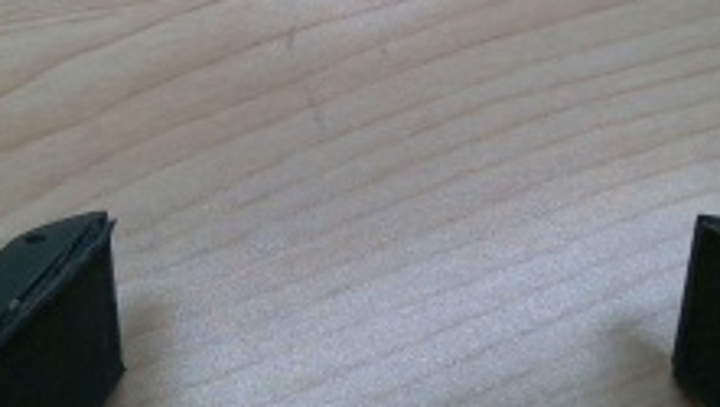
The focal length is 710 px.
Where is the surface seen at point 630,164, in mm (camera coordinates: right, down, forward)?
(45, -7, 121)

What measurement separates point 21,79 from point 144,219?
38 mm

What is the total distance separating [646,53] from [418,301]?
6.6 centimetres

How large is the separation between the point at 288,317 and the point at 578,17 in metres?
0.080

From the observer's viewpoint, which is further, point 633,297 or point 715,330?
point 633,297

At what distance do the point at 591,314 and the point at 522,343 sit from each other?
1.2cm

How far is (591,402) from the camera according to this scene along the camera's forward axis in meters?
0.101

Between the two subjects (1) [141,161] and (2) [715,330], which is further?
(1) [141,161]

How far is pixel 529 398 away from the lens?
0.101 meters

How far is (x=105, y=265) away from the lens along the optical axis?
0.266 feet

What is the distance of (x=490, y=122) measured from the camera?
0.407ft

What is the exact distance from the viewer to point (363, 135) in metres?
0.122

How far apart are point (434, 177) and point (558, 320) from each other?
0.099 ft

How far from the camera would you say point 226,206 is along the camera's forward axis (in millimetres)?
114

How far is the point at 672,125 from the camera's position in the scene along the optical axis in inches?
4.93

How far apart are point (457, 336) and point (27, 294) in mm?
61

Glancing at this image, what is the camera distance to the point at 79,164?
0.384 feet

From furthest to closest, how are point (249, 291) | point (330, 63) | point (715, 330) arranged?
point (330, 63) → point (249, 291) → point (715, 330)

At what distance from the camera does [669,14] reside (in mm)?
137

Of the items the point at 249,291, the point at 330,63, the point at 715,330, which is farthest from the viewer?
the point at 330,63

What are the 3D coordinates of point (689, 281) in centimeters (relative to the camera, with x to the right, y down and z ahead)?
(4.0, 1.0, 8.7)

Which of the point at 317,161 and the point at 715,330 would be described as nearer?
the point at 715,330

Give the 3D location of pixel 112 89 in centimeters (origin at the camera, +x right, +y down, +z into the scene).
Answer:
(-4.4, -2.0, 12.4)
